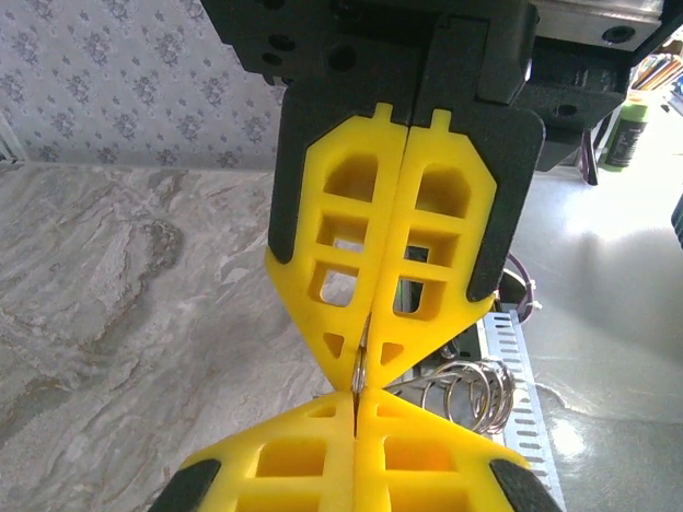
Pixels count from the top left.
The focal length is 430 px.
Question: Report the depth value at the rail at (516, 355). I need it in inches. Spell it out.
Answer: seventeen inches

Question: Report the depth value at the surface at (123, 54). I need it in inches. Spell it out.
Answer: twenty-six inches

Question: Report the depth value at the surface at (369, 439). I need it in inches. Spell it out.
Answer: three inches

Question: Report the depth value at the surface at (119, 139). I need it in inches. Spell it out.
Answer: thirty-one inches

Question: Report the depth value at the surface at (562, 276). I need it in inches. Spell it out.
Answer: twenty inches

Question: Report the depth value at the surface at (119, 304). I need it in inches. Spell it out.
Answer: twenty inches

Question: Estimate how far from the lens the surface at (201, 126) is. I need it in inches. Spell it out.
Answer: twenty-nine inches

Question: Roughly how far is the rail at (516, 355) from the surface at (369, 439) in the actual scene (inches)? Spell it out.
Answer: seventeen inches

